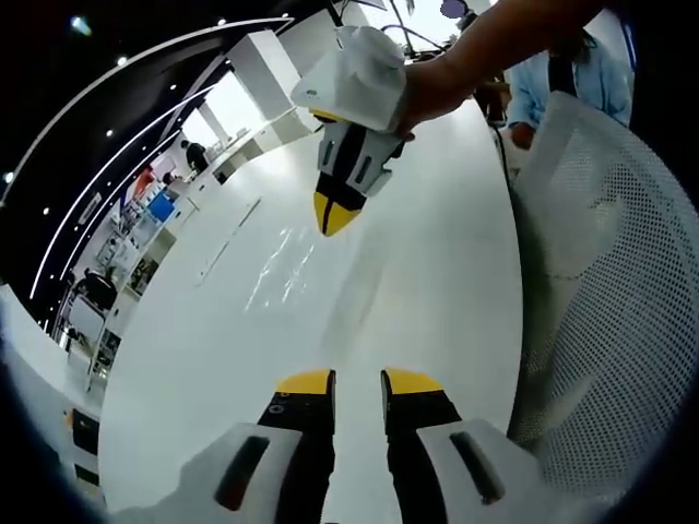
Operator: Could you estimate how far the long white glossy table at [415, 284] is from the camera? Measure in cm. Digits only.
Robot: 23.8
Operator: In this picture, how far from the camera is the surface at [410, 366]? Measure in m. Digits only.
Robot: 0.186
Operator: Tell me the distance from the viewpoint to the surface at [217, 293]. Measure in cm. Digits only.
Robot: 39.3
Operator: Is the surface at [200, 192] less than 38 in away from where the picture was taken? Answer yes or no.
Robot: no
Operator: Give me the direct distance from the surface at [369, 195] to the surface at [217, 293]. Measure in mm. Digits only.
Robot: 357
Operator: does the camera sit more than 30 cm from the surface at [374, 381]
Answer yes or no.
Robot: no
